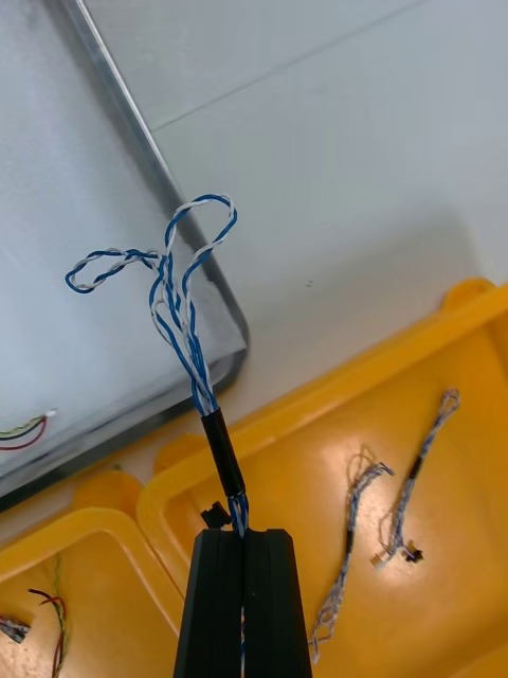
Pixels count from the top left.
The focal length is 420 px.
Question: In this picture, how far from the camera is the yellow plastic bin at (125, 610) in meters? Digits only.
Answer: 0.308

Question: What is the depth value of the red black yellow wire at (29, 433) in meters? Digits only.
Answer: 0.278

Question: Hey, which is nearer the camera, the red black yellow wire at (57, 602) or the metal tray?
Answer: metal tray

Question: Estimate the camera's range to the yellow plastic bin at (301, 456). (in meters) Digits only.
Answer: 0.316

